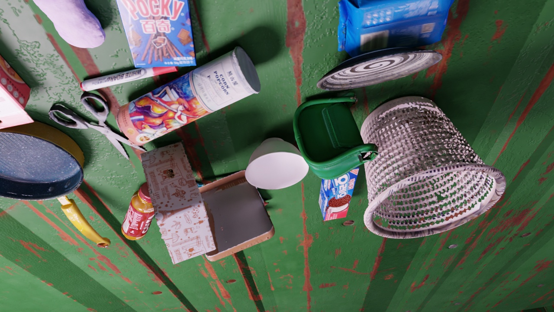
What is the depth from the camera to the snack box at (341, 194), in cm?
86.9
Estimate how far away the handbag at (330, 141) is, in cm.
66.3
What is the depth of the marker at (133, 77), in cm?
58.0
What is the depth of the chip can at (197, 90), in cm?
59.6
